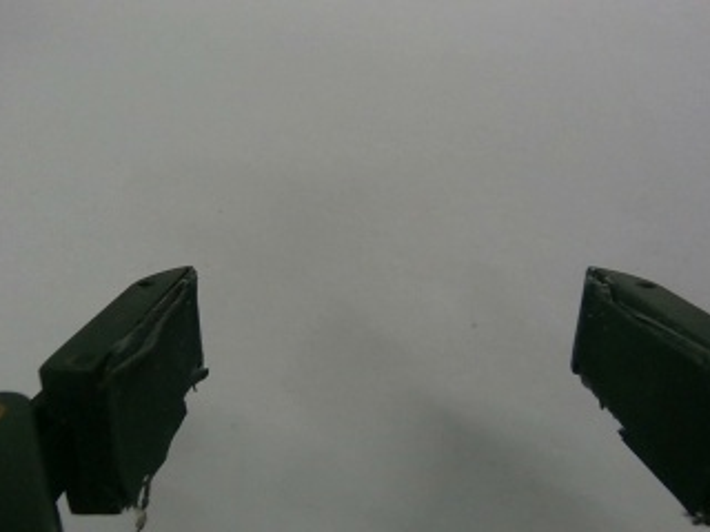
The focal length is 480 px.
Query: What depth does the camera see the surface at (327, 138) at? Use millimeters. Reply in plain English.
Result: About 186mm.
Query: Where along the depth axis is the surface at (249, 45), counting from the camera? Use millimeters. Reply in plain English.
Result: Somewhere near 216mm.
Query: What is the direct line distance between the surface at (384, 477) and the surface at (96, 142)? Use millimeters. Reply in plain English.
Result: approx 156mm
